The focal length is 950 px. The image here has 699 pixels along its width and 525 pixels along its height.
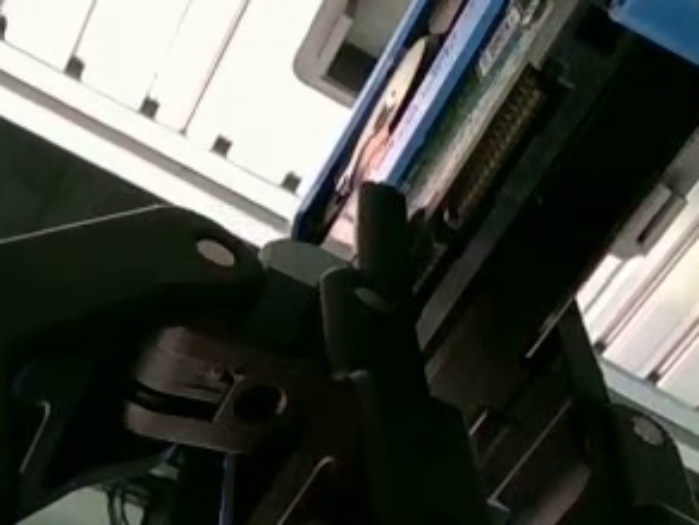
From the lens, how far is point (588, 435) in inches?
4.81

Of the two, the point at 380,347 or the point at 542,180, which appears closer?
the point at 380,347

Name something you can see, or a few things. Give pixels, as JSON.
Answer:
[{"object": "disk", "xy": [514, 84]}]

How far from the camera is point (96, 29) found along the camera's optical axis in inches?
18.58

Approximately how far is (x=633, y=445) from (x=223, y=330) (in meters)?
0.054

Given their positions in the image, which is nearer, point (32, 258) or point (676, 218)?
point (32, 258)

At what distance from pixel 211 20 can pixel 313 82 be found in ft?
0.186

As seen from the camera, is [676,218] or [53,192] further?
[53,192]

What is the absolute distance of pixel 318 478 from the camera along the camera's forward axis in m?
0.097

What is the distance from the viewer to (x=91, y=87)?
48.5cm

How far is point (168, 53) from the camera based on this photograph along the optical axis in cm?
47.6

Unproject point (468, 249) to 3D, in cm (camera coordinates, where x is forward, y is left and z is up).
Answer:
(13.7, -1.7, 0.2)

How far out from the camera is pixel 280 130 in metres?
0.489

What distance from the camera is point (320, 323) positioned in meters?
0.115

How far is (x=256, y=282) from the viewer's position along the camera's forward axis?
0.371 feet

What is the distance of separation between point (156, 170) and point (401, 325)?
40.4 cm

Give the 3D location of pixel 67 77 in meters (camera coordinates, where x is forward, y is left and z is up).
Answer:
(0.482, 0.139, 0.090)

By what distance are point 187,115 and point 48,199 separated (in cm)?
98.4
